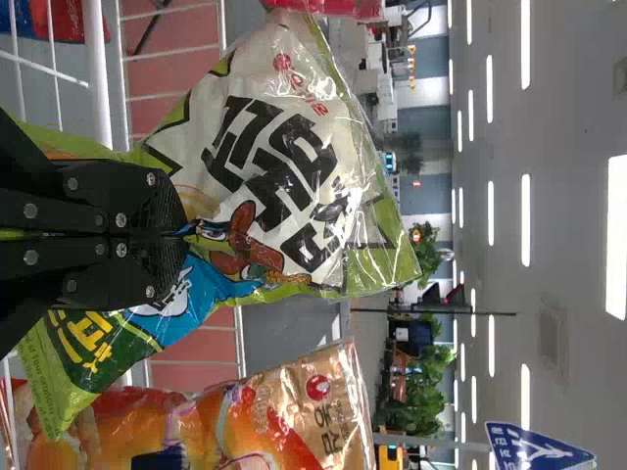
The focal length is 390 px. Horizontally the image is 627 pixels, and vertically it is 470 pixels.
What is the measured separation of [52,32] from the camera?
24.6cm

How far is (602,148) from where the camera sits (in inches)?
118.87

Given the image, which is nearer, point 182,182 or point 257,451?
point 182,182

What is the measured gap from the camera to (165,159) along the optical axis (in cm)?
16.5

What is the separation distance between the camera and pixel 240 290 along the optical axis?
19.0 cm

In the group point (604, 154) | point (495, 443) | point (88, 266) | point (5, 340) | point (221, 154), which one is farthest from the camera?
point (604, 154)

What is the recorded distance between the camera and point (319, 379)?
8.24 inches

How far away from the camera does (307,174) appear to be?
153 mm

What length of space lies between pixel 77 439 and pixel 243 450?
0.088 m

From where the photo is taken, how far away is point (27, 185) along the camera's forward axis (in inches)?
4.22

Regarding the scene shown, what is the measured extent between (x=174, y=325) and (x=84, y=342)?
3.7 cm

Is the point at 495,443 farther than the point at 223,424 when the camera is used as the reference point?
Yes

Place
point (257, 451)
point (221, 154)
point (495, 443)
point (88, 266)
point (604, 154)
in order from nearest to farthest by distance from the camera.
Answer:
1. point (88, 266)
2. point (221, 154)
3. point (257, 451)
4. point (495, 443)
5. point (604, 154)

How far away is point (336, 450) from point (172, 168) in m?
0.168

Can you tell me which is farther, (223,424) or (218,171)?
(223,424)

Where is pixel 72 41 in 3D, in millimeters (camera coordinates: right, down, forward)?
(-175, -136, 272)

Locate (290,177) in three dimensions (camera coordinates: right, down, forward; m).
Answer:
(-0.011, -0.022, 0.151)

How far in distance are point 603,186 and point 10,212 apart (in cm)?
375.5

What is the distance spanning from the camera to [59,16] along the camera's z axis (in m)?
0.263

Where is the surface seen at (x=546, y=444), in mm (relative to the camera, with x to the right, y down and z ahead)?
(1138, 1058, 1906)

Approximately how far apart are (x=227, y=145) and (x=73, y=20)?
0.673 feet

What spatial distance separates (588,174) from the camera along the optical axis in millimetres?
3228

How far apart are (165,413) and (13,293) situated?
0.134 metres
